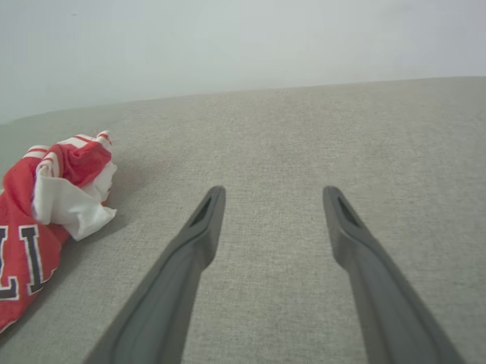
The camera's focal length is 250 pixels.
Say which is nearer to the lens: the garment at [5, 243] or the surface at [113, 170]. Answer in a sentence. The garment at [5, 243] is closest.
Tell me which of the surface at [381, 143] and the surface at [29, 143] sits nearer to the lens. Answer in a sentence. The surface at [381, 143] is closer to the camera.
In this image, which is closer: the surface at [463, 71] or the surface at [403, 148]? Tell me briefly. Closer: the surface at [403, 148]
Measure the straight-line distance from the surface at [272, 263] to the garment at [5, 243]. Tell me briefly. About 21.6 centimetres.
